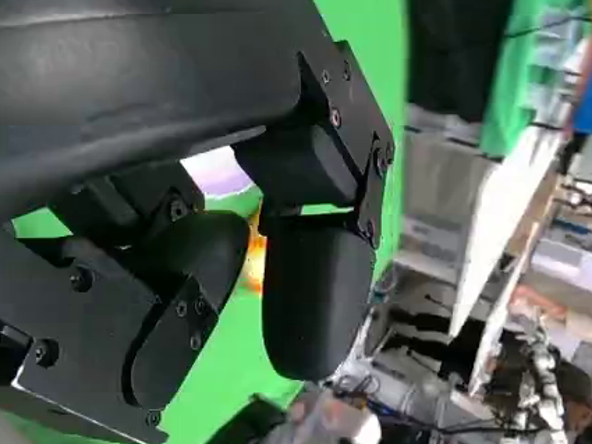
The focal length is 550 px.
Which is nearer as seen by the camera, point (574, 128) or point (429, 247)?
point (574, 128)

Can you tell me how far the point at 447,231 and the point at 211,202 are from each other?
1.185 metres

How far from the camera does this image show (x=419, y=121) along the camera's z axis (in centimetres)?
128.2

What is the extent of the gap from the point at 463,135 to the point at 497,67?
187 mm

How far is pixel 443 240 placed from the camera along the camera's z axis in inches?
62.58

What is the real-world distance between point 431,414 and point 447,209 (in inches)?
92.21

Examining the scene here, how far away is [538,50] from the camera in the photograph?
1.059 m

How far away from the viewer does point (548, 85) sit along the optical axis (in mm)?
1114

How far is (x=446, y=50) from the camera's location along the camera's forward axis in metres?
1.129

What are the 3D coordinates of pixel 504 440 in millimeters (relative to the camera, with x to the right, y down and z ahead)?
(1323, 1390, 3340)

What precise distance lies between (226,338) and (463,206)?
3.386ft

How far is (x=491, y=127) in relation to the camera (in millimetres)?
1169

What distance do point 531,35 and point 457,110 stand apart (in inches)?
8.80

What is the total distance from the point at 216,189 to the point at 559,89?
0.925 m

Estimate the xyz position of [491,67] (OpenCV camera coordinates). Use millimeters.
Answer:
(385, -306, 1095)

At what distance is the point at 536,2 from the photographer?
97.6 centimetres

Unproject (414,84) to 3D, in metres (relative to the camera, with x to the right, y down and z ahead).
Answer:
(0.260, -0.302, 1.219)

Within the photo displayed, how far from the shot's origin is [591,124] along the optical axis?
3.799ft

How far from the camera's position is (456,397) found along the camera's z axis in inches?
133.63
